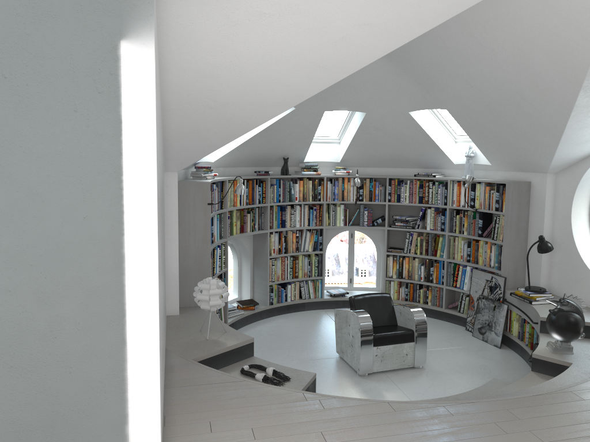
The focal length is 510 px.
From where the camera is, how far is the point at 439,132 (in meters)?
7.02

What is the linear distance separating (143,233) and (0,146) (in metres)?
0.76

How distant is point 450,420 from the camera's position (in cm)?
323

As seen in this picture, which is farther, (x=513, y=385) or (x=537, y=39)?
(x=513, y=385)

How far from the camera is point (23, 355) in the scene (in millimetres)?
2504

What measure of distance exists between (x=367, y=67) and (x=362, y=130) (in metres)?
1.27

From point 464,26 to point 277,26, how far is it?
202cm

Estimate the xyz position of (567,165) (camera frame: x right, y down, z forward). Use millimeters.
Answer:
(3155, -467, 5918)

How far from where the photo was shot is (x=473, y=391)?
4.78 meters

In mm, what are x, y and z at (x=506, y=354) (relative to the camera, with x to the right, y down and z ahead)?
(2535, 1785, 6132)

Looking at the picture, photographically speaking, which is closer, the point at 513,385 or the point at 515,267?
the point at 513,385

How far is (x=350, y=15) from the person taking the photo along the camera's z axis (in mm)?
3008

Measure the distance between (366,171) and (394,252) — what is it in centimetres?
132

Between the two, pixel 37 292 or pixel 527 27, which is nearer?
pixel 37 292

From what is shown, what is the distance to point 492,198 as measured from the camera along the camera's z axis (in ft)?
21.8

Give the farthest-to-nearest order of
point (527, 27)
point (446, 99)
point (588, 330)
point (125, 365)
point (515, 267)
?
point (515, 267) → point (446, 99) → point (588, 330) → point (527, 27) → point (125, 365)

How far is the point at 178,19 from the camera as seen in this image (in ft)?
9.58

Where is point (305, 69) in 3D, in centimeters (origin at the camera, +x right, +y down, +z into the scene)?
(7, -94, 353)

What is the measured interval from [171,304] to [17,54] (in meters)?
3.36

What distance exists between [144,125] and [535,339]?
505 centimetres

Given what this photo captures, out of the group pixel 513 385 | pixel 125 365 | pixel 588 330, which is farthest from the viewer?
pixel 588 330

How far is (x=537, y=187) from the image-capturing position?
20.7ft

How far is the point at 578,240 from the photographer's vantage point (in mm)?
5920
